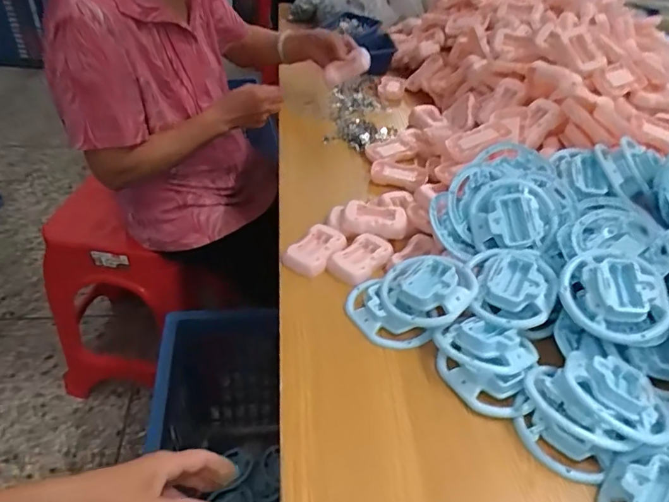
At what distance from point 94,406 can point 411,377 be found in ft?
3.201

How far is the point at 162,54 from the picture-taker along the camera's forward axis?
2.581ft

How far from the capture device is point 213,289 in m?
1.001

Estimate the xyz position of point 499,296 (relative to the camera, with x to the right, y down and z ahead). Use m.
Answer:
(0.175, 0.048, 0.528)

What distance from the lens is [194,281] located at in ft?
3.245

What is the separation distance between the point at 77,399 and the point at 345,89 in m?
0.977

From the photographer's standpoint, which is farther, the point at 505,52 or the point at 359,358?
the point at 505,52

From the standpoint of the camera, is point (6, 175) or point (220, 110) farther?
point (6, 175)

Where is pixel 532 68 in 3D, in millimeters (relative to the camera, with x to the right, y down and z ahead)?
(310, -286, 782)

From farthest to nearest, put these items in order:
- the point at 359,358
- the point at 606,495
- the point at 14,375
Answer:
the point at 14,375 > the point at 359,358 > the point at 606,495

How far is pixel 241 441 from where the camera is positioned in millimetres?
1113

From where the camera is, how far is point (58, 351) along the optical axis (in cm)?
127.2

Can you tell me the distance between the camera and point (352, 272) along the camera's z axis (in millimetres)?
594

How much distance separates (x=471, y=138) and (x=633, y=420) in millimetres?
422

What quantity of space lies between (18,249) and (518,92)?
5.125 feet

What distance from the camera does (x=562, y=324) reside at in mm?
541

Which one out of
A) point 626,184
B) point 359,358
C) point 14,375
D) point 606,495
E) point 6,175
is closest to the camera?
point 606,495

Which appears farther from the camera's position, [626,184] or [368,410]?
[626,184]

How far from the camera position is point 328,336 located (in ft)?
1.715

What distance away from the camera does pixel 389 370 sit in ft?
1.666

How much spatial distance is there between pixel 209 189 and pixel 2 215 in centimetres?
119.3

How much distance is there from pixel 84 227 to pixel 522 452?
0.926 m

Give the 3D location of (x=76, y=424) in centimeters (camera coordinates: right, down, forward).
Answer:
(-62.2, 41.8, 115.6)
